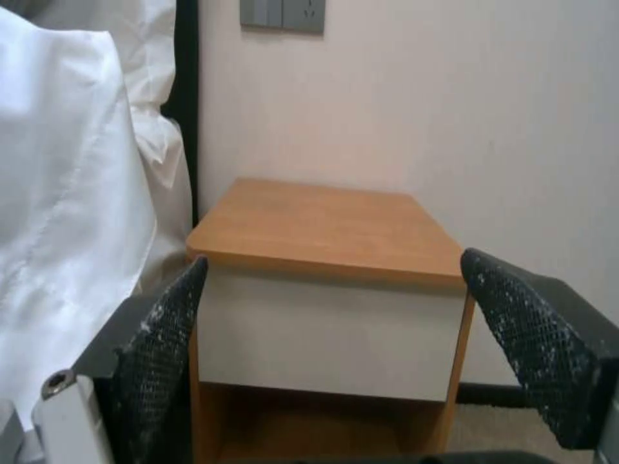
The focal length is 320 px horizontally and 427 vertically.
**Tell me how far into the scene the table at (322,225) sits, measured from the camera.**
508 millimetres

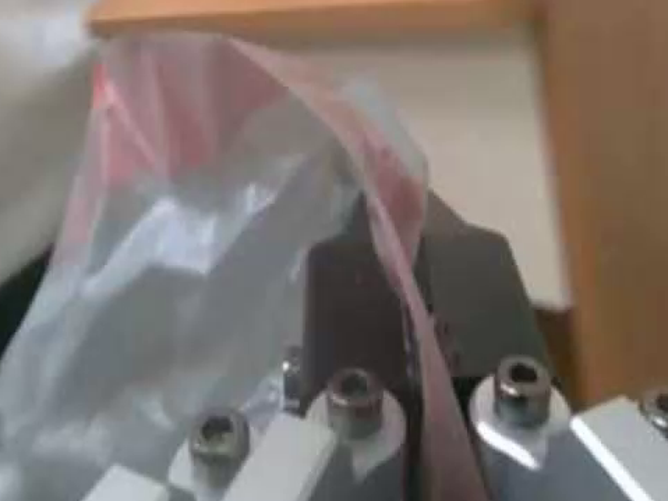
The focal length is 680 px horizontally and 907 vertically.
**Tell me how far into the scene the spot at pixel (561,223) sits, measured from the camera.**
388 millimetres

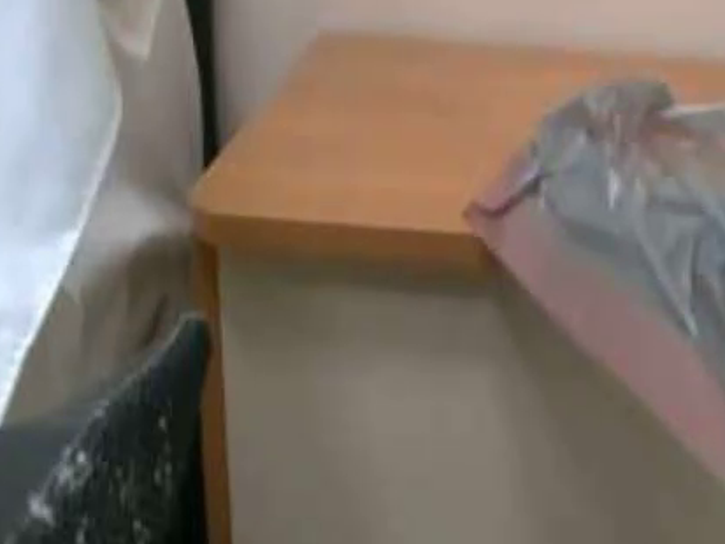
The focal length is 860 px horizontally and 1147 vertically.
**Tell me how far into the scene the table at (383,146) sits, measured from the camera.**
493 millimetres

